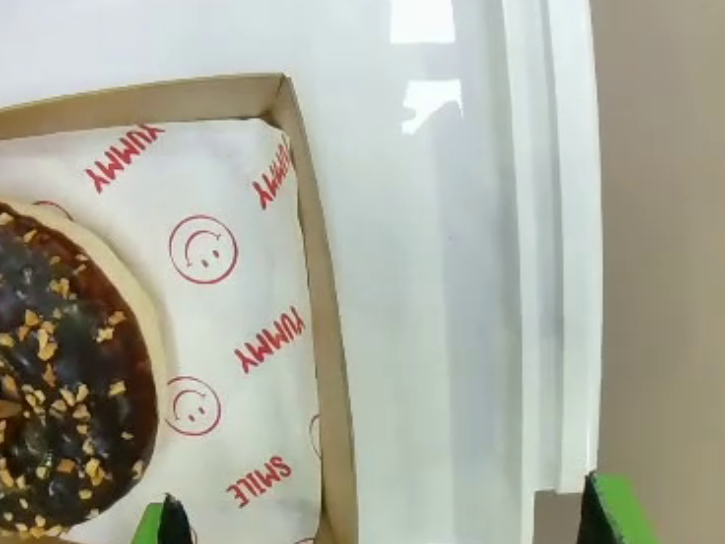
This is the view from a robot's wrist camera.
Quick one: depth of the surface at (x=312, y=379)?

It's 18.6cm away.

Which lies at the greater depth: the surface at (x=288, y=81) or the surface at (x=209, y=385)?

The surface at (x=209, y=385) is farther.

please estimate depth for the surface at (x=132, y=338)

Roughly 15.8cm from the viewpoint.

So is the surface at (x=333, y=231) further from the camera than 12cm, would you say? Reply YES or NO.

YES

